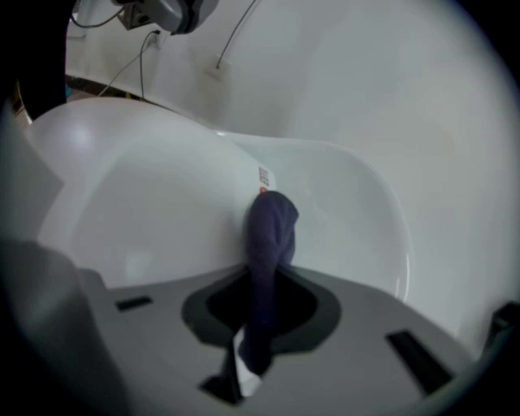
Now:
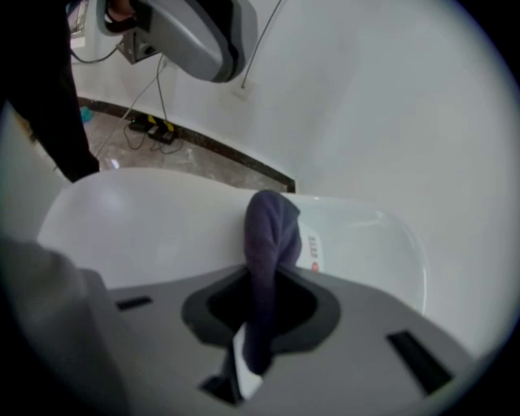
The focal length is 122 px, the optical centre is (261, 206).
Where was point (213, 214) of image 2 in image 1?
[165, 126]
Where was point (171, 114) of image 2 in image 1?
[149, 93]
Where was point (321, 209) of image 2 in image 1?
[275, 147]
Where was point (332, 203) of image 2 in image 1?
[286, 142]
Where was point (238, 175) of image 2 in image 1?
hidden
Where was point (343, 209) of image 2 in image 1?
[297, 146]
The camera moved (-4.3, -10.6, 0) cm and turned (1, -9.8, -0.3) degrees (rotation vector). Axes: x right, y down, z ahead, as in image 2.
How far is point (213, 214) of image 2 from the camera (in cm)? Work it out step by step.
Same point in image 1: (165, 126)
Lens distortion: too large to triangulate
Depth by eye ≈ 13.3 cm
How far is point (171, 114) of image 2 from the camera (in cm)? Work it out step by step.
Same point in image 1: (149, 93)
Lens distortion: too large to triangulate
Depth by eye ≈ 46.3 cm
